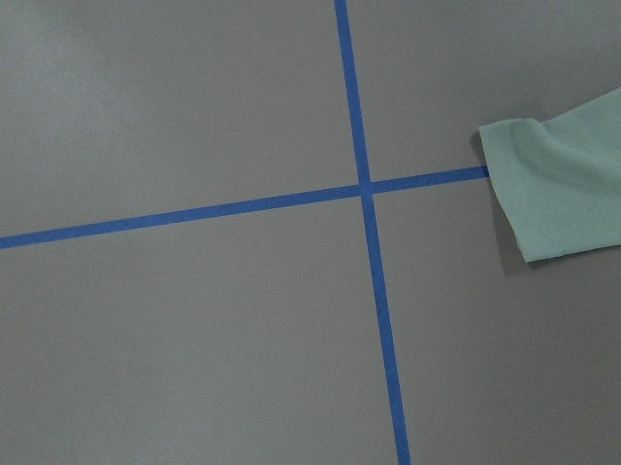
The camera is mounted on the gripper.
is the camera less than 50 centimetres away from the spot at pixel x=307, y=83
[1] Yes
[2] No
[1]
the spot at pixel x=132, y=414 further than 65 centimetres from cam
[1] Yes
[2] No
[2]
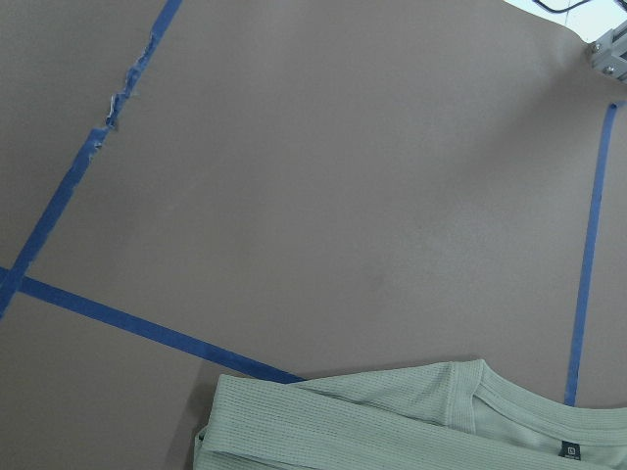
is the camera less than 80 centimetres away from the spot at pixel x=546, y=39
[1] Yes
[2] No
[1]
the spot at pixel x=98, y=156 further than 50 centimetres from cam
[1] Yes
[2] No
[2]
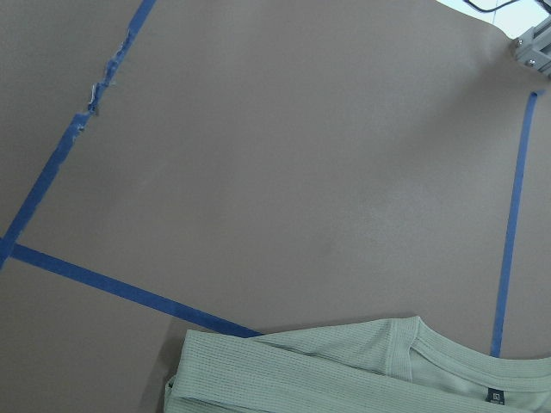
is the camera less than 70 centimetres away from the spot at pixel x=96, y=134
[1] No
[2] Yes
[2]
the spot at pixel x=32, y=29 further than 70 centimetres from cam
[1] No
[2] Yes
[1]
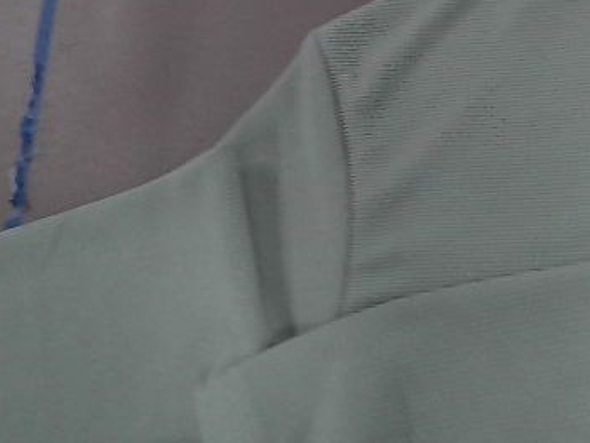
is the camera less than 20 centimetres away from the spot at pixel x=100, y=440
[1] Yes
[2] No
[2]
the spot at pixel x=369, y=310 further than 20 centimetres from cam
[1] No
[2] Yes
[2]
